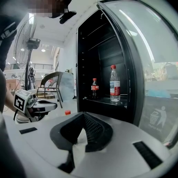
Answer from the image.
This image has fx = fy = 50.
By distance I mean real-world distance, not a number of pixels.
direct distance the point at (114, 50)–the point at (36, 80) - 7.57m
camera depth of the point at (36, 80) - 4.42m
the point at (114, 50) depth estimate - 0.44m
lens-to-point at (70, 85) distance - 1.55m
